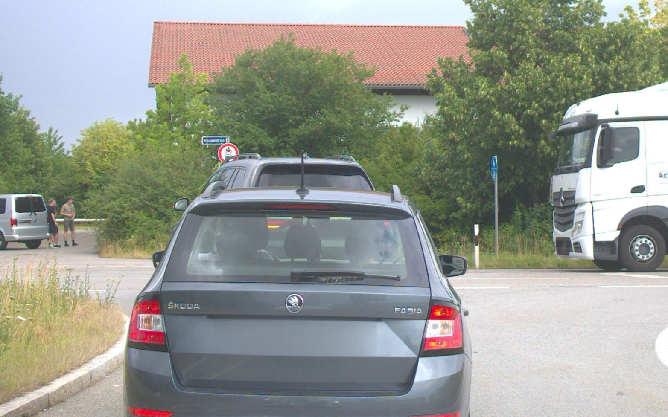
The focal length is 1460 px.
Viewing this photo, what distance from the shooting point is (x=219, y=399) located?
6.20m

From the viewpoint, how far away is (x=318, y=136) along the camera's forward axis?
158 feet

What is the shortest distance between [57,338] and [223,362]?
592 centimetres

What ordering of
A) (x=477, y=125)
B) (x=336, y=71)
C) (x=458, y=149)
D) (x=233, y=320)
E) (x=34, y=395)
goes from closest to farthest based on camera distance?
(x=233, y=320)
(x=34, y=395)
(x=477, y=125)
(x=458, y=149)
(x=336, y=71)

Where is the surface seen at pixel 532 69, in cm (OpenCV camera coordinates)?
(548, -382, 4041)

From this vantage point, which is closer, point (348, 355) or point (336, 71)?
point (348, 355)

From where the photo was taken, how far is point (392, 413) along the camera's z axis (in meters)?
6.15

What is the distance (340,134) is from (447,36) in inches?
867

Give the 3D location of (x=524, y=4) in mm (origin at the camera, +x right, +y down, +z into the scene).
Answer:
(5455, -5800, 41820)

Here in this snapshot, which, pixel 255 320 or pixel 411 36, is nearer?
pixel 255 320

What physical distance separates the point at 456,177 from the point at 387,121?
299 inches

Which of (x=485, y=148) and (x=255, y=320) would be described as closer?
(x=255, y=320)

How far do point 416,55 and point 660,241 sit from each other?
3470cm

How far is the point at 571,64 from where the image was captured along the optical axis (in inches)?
1594

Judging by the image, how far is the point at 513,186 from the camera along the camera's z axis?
41.8m

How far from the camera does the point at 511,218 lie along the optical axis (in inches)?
1792

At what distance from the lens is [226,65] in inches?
2369

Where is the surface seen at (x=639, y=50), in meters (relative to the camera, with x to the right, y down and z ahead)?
(8.65, -4.47, 41.34)

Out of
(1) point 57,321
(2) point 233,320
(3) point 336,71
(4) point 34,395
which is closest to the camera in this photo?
(2) point 233,320

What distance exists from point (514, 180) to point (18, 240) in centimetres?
1932

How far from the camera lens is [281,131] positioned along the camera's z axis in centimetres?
4829

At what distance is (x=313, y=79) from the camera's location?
48034mm

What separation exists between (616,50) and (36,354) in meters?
32.6
